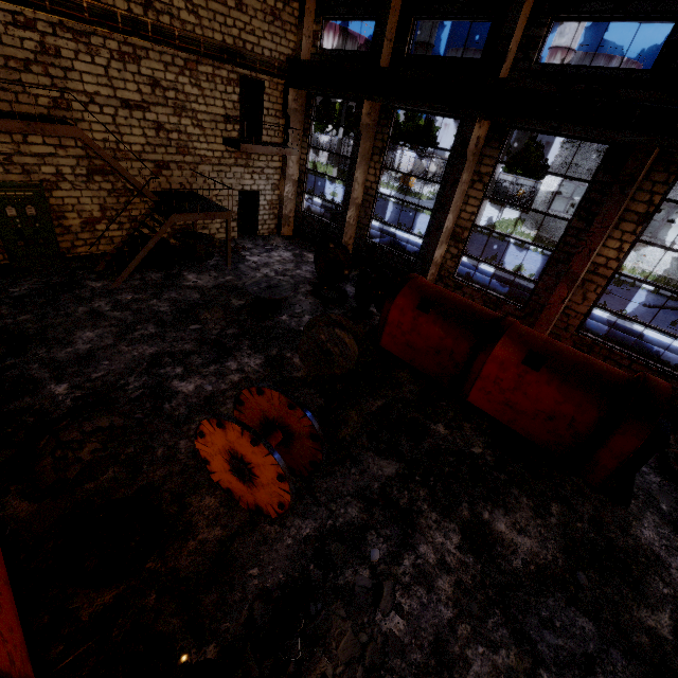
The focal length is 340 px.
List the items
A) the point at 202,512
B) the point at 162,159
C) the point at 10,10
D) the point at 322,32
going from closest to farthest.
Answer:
the point at 202,512, the point at 10,10, the point at 162,159, the point at 322,32

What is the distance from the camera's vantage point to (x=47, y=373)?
7.48 metres

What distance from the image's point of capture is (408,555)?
5.59m

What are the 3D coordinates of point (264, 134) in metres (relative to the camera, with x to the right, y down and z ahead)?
(-3.36, -9.21, 15.23)

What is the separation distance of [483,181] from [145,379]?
11836 mm

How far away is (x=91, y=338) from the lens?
870 centimetres

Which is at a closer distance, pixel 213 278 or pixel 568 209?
pixel 213 278

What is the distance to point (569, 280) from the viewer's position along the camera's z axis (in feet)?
32.7

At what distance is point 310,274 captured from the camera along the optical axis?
47.9ft

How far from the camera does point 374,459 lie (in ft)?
23.3

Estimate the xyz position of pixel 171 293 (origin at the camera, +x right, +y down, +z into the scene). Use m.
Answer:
(-5.52, -1.48, 11.14)

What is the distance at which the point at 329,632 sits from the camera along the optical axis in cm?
440

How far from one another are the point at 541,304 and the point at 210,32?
15.0 meters

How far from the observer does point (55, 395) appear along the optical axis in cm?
702

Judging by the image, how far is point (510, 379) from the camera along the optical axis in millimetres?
8156

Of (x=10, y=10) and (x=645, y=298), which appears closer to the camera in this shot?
(x=10, y=10)

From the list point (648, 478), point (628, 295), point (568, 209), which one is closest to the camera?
point (648, 478)

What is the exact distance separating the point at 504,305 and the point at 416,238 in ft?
44.4

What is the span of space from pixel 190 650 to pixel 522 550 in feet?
18.2

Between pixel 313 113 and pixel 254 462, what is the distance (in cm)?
1603

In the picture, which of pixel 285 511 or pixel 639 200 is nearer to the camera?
pixel 285 511

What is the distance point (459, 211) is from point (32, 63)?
13.6 meters

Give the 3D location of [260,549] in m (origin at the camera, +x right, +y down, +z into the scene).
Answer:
(-1.23, 3.27, 5.27)
